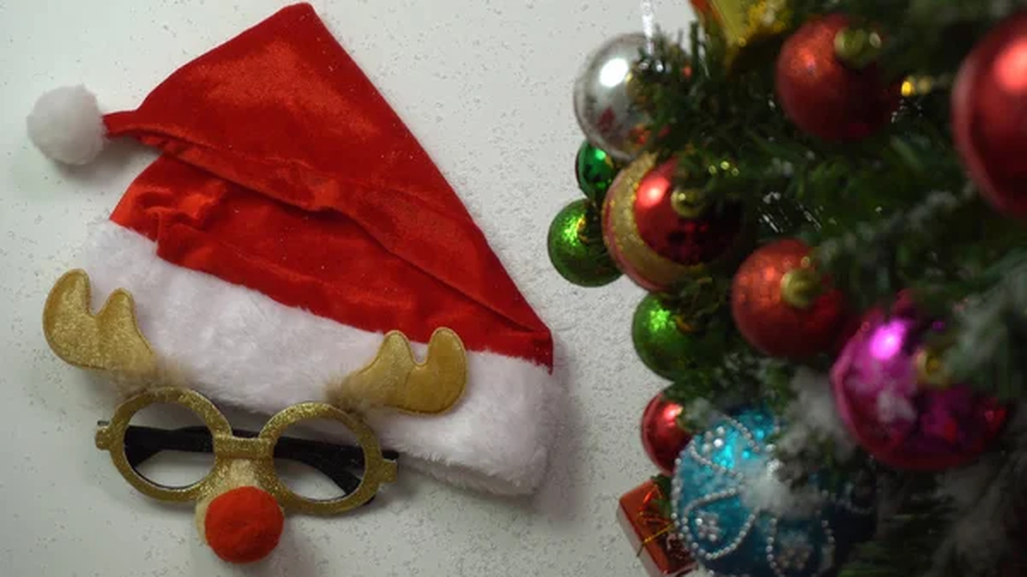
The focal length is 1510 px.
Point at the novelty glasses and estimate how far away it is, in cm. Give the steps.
Pixel: (247, 449)
Opposite edges: (96, 432), (394, 469)
Span in the image = √((394 − 96)² + (469 − 432)²) = 300 px
Actual span ≈ 16.6 cm
Depth = focal length × actual span ÷ span in the image = 1510 × 16.6 ÷ 300 = 83.6 cm
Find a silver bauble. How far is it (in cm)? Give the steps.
Pixel: (611, 98)
Opposite edges: (611, 40), (615, 158)
Span in the image = √((615 − 611)² + (158 − 40)²) = 118 px
Actual span ≈ 4.7 cm
Depth = focal length × actual span ÷ span in the image = 1510 × 4.7 ÷ 118 = 60.1 cm
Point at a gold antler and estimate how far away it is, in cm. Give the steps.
Pixel: (408, 377)
Opposite edges: (329, 394), (466, 363)
Span in the image = √((466 − 329)² + (394 − 363)²) = 140 px
Actual span ≈ 7.6 cm
Depth = focal length × actual span ÷ span in the image = 1510 × 7.6 ÷ 140 = 82.0 cm
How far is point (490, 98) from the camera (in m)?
0.93
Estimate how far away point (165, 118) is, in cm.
87.4
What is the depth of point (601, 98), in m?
0.60
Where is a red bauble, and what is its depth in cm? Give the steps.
Pixel: (663, 228)
Opposite edges: (606, 199), (724, 255)
Span in the image = √((724 − 606)² + (255 − 199)²) = 131 px
Actual span ≈ 5.1 cm
Depth = focal length × actual span ÷ span in the image = 1510 × 5.1 ÷ 131 = 58.8 cm
